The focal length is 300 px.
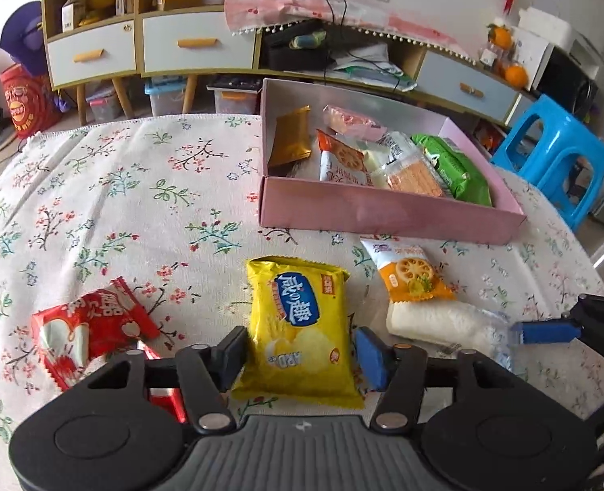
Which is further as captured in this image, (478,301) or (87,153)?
(87,153)

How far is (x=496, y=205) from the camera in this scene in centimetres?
27.5

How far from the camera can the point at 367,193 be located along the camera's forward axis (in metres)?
0.200

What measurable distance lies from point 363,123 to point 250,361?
0.804ft

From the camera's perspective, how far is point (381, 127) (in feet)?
0.904

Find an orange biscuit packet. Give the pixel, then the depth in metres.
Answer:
[409,275], 0.190 metres

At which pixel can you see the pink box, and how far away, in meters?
[385,214], 0.218 meters

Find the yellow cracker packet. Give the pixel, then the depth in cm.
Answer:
(300, 328), 14.5 cm

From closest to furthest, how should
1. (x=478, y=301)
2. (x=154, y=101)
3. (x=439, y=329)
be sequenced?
(x=439, y=329)
(x=478, y=301)
(x=154, y=101)

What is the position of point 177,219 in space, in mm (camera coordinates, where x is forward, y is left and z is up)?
(210, 92, 20)

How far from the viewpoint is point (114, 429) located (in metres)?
0.047

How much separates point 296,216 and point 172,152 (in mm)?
149

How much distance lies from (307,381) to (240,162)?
20.2 centimetres

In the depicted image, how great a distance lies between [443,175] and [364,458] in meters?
0.285

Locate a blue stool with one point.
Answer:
(554,150)

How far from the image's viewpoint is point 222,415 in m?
0.061

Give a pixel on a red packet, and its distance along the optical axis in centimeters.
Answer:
[83, 332], 11.5 centimeters

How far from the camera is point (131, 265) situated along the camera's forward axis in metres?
0.177

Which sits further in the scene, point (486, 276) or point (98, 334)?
point (486, 276)

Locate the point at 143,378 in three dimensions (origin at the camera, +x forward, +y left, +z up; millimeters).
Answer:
(73, 47, -38)

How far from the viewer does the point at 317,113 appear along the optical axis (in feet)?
1.121

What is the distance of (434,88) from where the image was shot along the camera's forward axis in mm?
903
